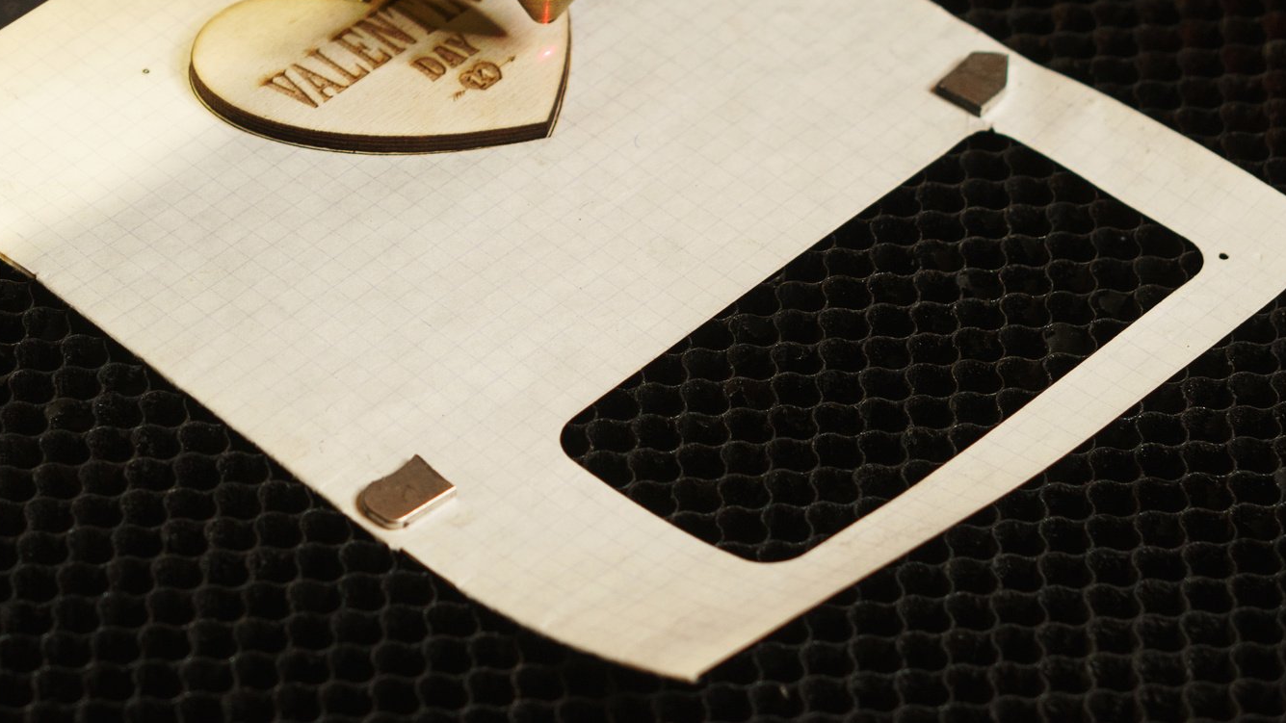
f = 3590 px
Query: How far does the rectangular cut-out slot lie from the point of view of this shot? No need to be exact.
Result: 79 cm
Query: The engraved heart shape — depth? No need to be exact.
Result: 84 cm
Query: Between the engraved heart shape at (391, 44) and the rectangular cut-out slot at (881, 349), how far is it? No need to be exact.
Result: 14 cm
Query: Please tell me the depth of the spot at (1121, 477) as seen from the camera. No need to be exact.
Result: 77 cm
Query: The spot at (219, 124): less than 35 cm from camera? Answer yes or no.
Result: no
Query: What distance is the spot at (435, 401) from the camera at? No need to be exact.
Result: 78 cm
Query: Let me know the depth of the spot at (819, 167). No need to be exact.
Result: 83 cm
